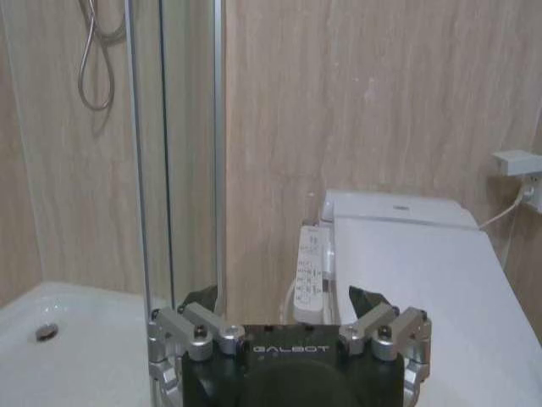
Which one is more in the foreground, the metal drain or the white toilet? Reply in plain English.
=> I'd say the white toilet.
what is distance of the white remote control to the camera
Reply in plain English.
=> Roughly 640 millimeters from the viewpoint.
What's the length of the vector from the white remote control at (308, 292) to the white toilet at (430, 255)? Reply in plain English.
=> Roughly 296 millimeters in a straight line.
